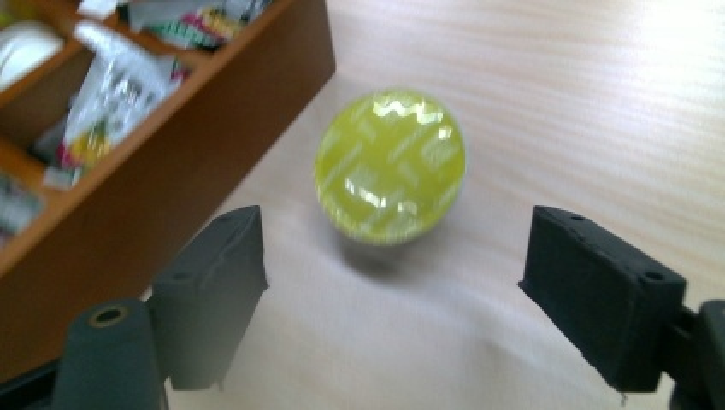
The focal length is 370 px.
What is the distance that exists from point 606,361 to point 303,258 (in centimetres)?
10.4

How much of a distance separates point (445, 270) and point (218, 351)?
0.297 feet

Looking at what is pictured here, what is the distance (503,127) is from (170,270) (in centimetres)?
15.3

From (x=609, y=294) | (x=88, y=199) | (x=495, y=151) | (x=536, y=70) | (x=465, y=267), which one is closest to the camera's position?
(x=609, y=294)

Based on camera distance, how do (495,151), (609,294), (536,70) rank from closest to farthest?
(609,294)
(495,151)
(536,70)

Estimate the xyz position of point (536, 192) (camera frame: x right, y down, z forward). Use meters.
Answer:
(0.072, -0.006, 0.153)

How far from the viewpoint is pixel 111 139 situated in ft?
0.421

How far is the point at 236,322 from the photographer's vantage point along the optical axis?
0.262 feet

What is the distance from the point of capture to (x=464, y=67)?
7.62 inches

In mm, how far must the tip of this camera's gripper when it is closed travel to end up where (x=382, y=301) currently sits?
35

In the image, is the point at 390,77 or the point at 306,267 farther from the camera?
the point at 390,77

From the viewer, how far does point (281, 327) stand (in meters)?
0.134

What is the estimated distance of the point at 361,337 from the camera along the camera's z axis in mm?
130

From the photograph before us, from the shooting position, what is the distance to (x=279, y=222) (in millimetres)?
156

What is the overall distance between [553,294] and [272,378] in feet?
0.304

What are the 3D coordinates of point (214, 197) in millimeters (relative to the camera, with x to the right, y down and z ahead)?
(-62, -4, 156)

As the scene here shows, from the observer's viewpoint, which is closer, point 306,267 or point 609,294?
point 609,294

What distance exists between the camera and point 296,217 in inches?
6.15

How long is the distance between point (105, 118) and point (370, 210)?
0.105 meters

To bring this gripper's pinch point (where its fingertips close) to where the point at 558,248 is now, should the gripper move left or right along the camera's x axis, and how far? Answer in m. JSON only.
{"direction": "right", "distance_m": 0.035}

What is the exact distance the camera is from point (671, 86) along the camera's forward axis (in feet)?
0.576

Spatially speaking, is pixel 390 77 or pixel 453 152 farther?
pixel 390 77

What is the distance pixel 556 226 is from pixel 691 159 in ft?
0.396

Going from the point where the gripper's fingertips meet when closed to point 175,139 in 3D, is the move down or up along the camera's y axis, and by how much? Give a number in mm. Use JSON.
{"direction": "up", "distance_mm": 31}

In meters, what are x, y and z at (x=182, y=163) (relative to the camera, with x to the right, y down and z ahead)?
(-0.065, -0.015, 0.133)

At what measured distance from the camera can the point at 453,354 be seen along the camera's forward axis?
0.124 metres

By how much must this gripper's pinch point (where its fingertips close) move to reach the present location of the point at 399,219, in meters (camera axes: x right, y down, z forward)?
(0.003, -0.004, 0.006)
